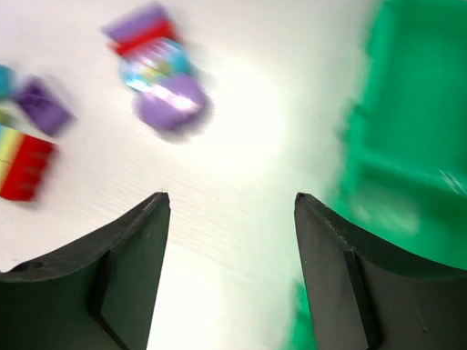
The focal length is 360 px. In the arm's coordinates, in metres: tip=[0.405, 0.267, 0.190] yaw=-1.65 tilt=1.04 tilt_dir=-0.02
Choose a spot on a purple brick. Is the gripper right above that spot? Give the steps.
Purple brick: pixel (35, 97)
Spot straight below the gripper: (255, 210)
Gap right in the picture: about -0.215 m
Gap up in the picture: about 0.111 m
Picture right, in the arm's axes = (cos(yaw), sin(yaw)) = (cos(-1.65), sin(-1.65)) = (-0.079, -0.997)
Picture up, in the arm's axes = (-sin(yaw), cos(yaw)) = (0.997, -0.079)
Move = gap right * picture right + gap up * picture up = -0.215 * (-0.079, -0.997) + 0.111 * (0.997, -0.079) = (0.128, 0.206) m
New position = tip + move = (0.405, 0.267) + (0.128, 0.206) = (0.533, 0.473) m
Length of the move = sqrt(0.128^2 + 0.206^2) = 0.243 m
Lined up (within 0.02 m)? 0.243 >= 0.02, so no
